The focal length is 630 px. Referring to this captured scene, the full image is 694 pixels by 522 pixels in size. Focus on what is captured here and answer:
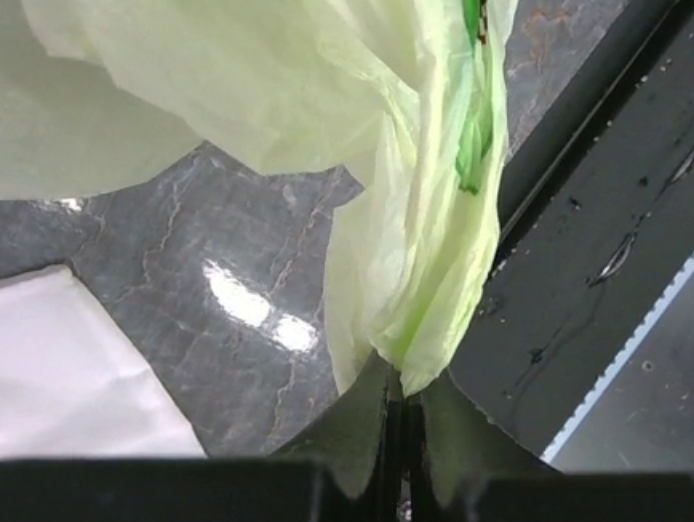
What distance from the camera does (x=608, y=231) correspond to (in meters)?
0.362

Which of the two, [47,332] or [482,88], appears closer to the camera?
[482,88]

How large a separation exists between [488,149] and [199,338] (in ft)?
0.745

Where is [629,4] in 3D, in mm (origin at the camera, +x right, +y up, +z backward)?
(156, 143, -333)

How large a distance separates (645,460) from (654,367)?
76 mm

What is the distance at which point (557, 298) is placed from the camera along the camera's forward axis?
36.4 centimetres

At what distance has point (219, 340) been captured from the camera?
0.310 meters

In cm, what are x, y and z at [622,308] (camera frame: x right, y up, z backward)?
(17.5, -3.0, -38.1)

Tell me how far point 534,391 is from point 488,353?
4.6 centimetres

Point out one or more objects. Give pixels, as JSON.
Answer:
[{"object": "plastic bag", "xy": [293, 58]}]

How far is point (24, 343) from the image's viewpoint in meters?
0.275

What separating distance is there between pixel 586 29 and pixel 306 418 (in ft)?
0.837

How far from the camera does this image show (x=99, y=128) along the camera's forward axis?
0.251 m

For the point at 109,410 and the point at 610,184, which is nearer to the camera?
the point at 109,410

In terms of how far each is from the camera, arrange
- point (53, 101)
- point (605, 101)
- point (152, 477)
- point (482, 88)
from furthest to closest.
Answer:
point (605, 101)
point (53, 101)
point (482, 88)
point (152, 477)

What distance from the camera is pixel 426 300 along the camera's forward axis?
113 mm

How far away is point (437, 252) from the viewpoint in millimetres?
110

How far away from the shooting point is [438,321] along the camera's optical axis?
0.362 feet
